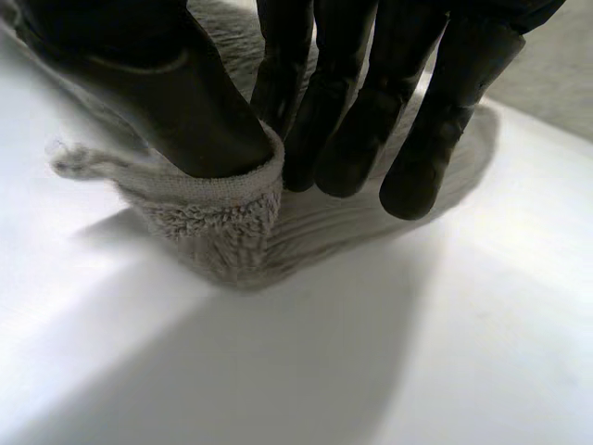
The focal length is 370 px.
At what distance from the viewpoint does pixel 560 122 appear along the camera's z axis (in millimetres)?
591

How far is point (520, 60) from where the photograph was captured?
59.0 centimetres

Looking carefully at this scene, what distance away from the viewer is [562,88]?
1.881 ft

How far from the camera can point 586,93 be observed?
1.838 ft

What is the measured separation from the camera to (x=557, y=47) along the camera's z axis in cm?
56.0

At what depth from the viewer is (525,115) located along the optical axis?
578mm

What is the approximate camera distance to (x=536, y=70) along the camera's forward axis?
1.916 ft

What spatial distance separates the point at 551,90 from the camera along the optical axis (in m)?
0.582
